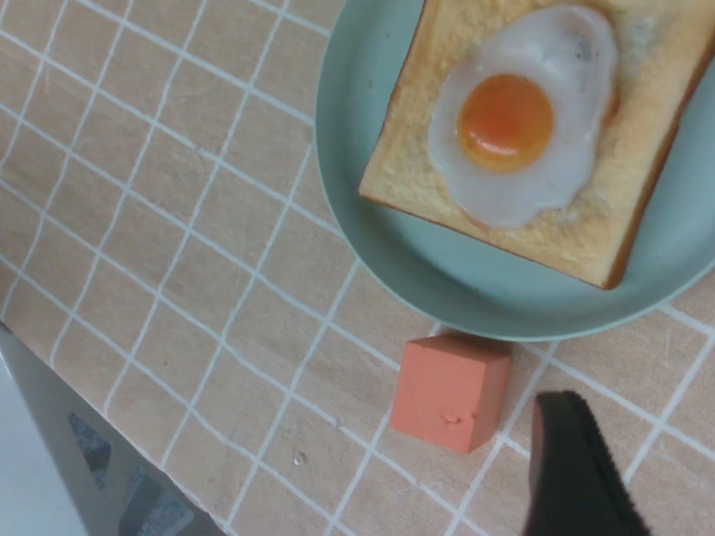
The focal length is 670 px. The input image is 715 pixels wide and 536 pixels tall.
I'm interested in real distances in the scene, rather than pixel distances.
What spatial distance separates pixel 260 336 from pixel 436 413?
0.114 m

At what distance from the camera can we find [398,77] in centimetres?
28.8

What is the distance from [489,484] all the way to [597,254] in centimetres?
10.7

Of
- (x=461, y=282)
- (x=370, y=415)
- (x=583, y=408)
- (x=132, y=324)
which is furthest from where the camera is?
(x=132, y=324)

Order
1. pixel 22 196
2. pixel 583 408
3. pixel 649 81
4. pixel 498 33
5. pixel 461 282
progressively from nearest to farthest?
pixel 583 408
pixel 649 81
pixel 498 33
pixel 461 282
pixel 22 196

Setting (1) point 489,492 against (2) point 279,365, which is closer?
(1) point 489,492

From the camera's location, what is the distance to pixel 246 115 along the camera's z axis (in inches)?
13.64

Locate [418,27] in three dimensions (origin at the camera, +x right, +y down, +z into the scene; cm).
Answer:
(2.6, -10.1, 28.4)

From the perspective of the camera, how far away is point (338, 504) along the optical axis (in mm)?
313

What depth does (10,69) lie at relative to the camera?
1.416 feet

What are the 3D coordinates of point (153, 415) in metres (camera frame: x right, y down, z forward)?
(-0.108, 0.078, 0.368)

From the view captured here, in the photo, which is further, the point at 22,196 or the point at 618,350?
the point at 22,196

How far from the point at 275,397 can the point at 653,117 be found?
0.209 metres

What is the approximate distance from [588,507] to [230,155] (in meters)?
0.297

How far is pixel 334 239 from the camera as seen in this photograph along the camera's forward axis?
12.58 inches

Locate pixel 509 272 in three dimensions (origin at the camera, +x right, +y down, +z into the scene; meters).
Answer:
(0.063, 0.002, 0.278)

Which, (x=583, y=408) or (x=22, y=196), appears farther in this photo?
(x=22, y=196)

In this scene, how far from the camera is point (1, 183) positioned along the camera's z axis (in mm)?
431

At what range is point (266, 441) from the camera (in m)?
0.333

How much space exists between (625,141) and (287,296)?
0.169 metres

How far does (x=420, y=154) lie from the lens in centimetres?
28.2

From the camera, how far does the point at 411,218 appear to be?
299 millimetres

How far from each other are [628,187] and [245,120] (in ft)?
0.633
